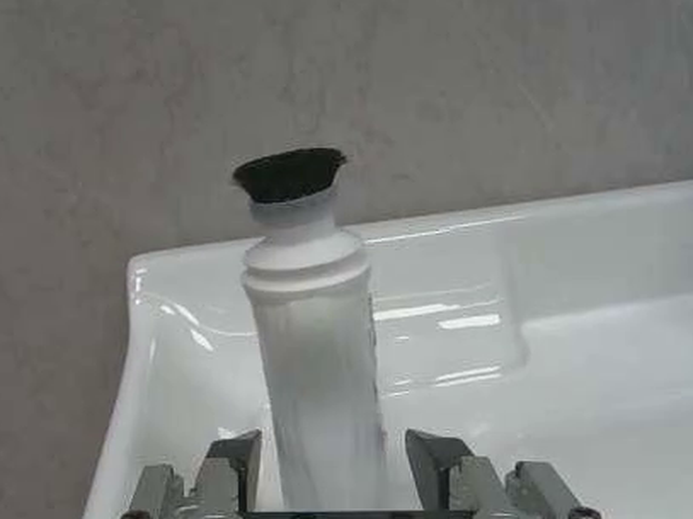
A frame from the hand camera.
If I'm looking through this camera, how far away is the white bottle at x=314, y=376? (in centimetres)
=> 19.9 cm
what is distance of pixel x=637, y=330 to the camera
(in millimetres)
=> 401 mm
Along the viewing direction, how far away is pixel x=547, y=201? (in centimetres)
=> 41.9 cm
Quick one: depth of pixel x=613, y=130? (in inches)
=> 16.7 in
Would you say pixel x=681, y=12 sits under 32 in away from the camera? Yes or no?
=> yes
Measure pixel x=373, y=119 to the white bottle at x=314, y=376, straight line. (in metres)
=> 0.225 m
